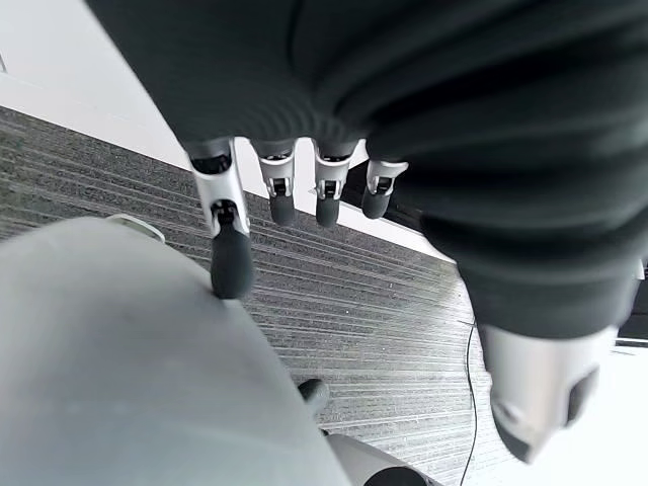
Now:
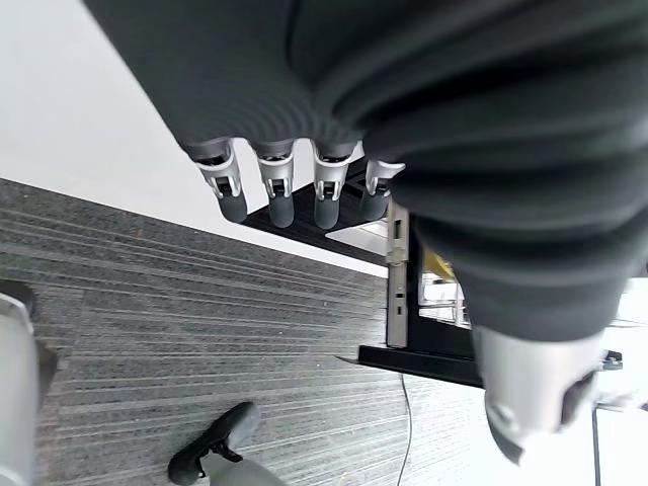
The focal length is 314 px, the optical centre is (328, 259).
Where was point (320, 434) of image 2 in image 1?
[385, 420]
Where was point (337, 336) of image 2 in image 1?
[403, 320]
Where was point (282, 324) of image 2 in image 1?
[349, 303]
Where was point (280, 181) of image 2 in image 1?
on the gripper
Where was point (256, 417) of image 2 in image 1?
[325, 395]
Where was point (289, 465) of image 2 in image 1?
hidden
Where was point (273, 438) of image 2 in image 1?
[340, 419]
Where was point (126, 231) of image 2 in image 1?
hidden
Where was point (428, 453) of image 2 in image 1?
[493, 452]
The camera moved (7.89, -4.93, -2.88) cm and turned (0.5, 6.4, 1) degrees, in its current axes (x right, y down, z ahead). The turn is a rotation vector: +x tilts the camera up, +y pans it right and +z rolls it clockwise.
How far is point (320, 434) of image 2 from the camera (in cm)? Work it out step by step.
Same point in image 1: (385, 420)
Lens distortion: small
Corrected for the turn = (385, 420) rotated by (-0.5, -6.4, -1) degrees = (352, 420)
Disparity in x = 352 - 320 = 32 px
Pixels from centre = 352 - 328 = 24 px
Depth = (focal length × move right - pixels from centre × move ahead) / disparity = (314 × 7.89 - 24 × (-2.88)) / 32 = (2477.46 - (-69.12)) / 32 = 2546.58 / 32 = 79.6 cm
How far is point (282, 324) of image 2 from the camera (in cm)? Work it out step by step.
Same point in image 1: (349, 303)
Lens distortion: small
Corrected for the turn = (349, 303) rotated by (-0.5, -6.4, -1) degrees = (315, 306)
Disparity in x = 315 - 282 = 33 px
Pixels from centre = 315 - 328 = -13 px
Depth = (focal length × move right - pixels from centre × move ahead) / disparity = (314 × 7.89 - (-13) × (-2.88)) / 33 = (2477.46 - 37.44) / 33 = 2440.02 / 33 = 73.9 cm
